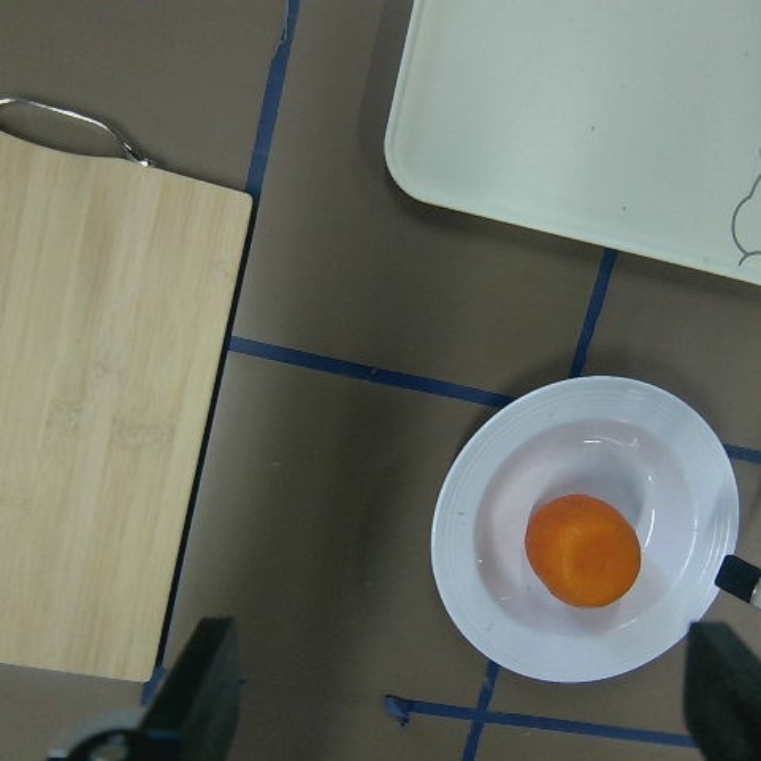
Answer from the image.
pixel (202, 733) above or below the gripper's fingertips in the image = below
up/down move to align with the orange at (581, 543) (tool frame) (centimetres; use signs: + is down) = 8
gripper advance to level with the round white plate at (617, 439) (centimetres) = 36
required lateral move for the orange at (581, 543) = right
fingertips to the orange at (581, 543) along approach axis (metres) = 0.31
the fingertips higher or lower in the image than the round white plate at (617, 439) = lower
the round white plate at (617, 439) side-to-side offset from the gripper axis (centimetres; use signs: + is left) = -14
